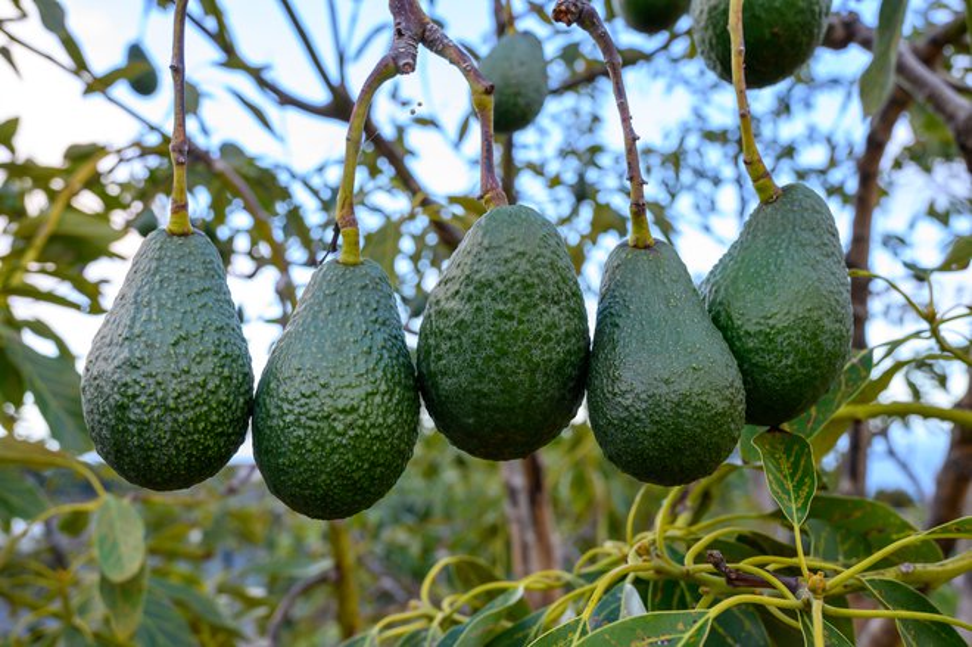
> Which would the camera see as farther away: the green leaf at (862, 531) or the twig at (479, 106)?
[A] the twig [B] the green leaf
[B]
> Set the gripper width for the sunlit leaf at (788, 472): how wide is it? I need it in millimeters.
20 millimeters
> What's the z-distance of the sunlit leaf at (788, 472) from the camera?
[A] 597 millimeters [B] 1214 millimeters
[A]
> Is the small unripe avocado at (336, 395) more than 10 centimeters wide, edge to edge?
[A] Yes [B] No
[B]
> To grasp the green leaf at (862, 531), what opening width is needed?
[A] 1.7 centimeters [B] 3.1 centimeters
[B]
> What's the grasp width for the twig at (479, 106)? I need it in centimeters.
0.8 centimeters
